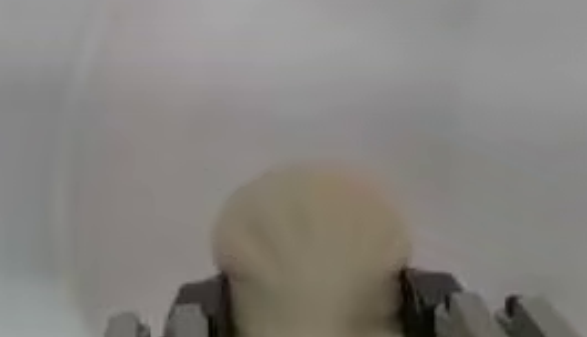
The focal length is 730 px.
Q1. From this vantage point, how far off is the spot at pixel (151, 295)? [meters] Reply in plain English.
A1. Looks like 0.300m.

Q2. What is the true 3D distance from the spot at pixel (40, 27) to the bun at pixel (313, 240)? [meters] Reply in plain English.
A2. ~0.159m

Q3. Which of the two, the bun at pixel (313, 240) or the spot at pixel (395, 63), is further from the camera? Reply in plain English.
A3. The spot at pixel (395, 63) is deeper.

Q4. Can you tell how far the spot at pixel (40, 27) is from the camera? [meters] Reply in plain English.
A4. Close to 0.301m.

Q5. Range to the spot at pixel (340, 80)? [meters] Reply in plain English.
A5. Close to 0.303m.

Q6. At what distance from the camera does the spot at pixel (581, 293) appear? [meters] Reply in plain English.
A6. Somewhere near 0.309m.

Q7. Depth estimate for the spot at pixel (543, 258), please. [meters] Reply in plain English.
A7. The camera is 0.309m from the spot at pixel (543, 258).

Q8. How far is the spot at pixel (21, 78) from where the picture was taken? [meters] Reply in plain English.
A8. The depth is 0.301m.

